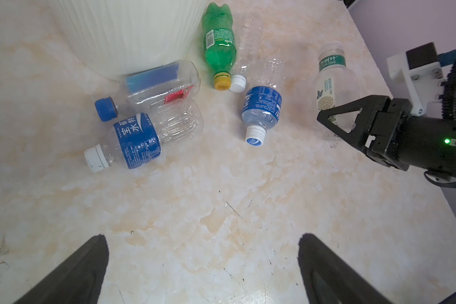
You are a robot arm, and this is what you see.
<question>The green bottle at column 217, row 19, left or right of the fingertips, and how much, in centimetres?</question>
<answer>right: 3.5 centimetres</answer>
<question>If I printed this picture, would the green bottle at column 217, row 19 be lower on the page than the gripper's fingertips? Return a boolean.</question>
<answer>false</answer>
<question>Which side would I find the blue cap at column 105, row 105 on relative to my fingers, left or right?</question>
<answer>left</answer>
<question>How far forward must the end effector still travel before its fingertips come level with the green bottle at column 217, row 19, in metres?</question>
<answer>~0.368 metres</answer>
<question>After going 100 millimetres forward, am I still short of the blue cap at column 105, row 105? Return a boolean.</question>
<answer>true</answer>
